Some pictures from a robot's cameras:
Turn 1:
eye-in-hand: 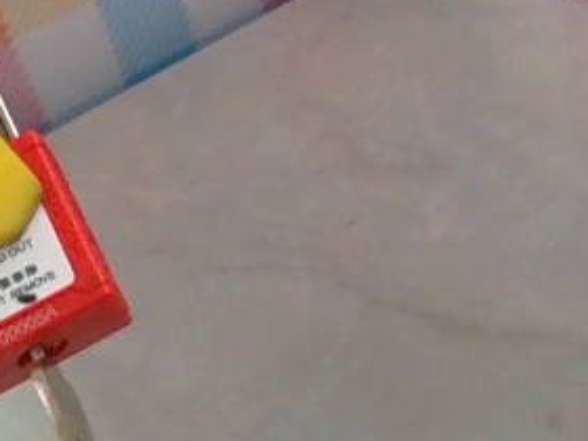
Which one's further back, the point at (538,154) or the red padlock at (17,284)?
The point at (538,154).
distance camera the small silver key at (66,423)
Approximately 0.160m.
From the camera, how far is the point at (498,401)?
Approximately 0.387m.
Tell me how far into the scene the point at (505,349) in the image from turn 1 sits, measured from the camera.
Approximately 0.409m.
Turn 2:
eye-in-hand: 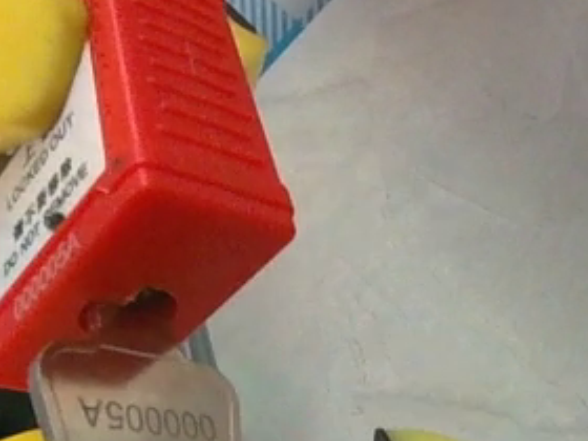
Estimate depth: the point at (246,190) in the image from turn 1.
Approximately 0.564m.
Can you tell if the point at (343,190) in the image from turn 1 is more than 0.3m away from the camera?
Yes.
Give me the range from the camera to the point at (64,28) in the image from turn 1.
Approximately 0.727m.
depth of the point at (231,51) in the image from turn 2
Approximately 0.099m.
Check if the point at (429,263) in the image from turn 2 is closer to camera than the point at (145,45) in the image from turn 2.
No.
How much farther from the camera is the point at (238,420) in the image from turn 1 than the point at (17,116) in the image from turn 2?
0.315m.
